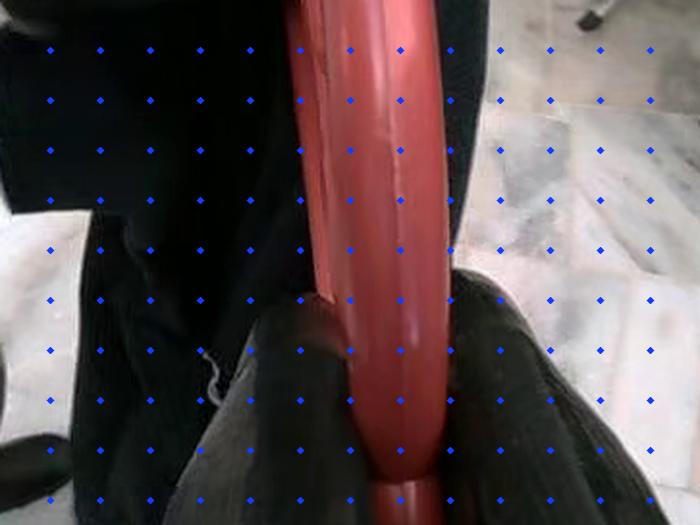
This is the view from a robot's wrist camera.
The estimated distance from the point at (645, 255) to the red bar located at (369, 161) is 44.8 inches.
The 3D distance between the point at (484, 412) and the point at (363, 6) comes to 1.3 inches.
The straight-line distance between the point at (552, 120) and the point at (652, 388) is 17.5 inches.
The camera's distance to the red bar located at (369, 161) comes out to 2.4 inches.
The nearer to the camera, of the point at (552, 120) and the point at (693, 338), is the point at (693, 338).
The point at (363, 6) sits 2.5 inches from the camera.
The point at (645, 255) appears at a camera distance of 44.2 inches.
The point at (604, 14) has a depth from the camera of 52.2 inches.
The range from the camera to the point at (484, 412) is 2.5 inches.
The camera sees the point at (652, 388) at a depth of 39.7 inches.
